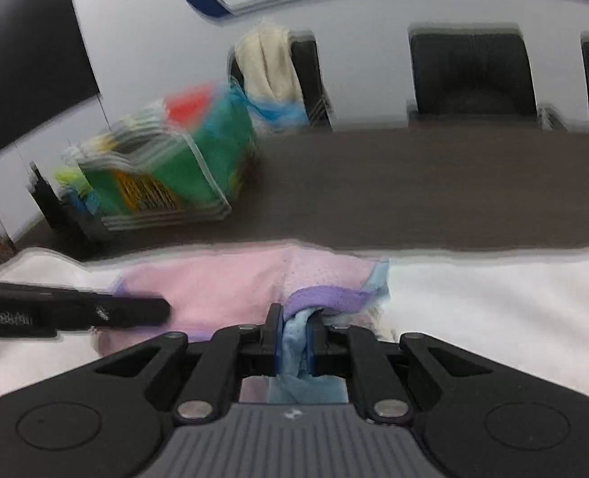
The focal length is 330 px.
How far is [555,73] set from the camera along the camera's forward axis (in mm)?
1490

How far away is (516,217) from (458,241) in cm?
9.4

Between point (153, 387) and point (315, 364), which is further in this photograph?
point (315, 364)

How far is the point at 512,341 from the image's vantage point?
217mm

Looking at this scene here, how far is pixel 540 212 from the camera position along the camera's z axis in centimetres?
33.7

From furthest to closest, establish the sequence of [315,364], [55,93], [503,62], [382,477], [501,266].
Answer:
[55,93], [503,62], [501,266], [315,364], [382,477]

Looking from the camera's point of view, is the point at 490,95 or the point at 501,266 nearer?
the point at 501,266

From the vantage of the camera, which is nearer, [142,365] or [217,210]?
[142,365]

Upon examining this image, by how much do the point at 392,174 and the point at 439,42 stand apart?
920mm

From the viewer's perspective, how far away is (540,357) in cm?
19.6

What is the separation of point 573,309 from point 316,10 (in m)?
2.216

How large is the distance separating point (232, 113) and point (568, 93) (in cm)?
229.5

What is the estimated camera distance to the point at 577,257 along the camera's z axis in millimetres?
254

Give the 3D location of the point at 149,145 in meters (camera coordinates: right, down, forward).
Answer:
(-0.211, -0.136, 0.445)

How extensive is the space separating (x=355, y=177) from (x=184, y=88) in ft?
7.910

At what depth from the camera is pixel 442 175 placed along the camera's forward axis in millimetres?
454

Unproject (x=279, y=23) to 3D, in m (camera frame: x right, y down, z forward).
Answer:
(-0.098, -1.447, 1.922)

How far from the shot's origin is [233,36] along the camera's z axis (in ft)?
6.732

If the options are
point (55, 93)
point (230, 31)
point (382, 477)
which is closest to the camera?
point (382, 477)

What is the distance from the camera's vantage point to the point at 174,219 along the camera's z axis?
1.694 ft

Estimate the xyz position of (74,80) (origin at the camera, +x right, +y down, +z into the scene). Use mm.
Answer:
(-1553, -1108, 1804)

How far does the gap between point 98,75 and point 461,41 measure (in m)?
2.370

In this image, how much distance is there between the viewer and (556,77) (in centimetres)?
150.3
